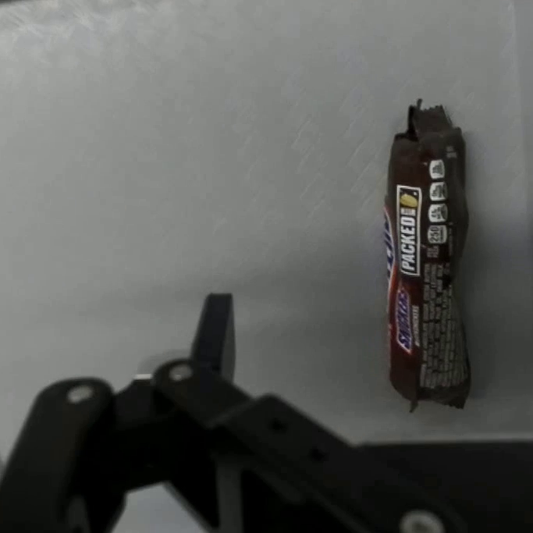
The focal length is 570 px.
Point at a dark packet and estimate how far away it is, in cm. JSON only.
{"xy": [425, 195], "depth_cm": 22.1}
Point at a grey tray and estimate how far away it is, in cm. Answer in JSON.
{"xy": [99, 140], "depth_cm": 24.1}
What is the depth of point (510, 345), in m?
0.274
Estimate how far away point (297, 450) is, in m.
0.084
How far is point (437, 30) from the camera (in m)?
0.235
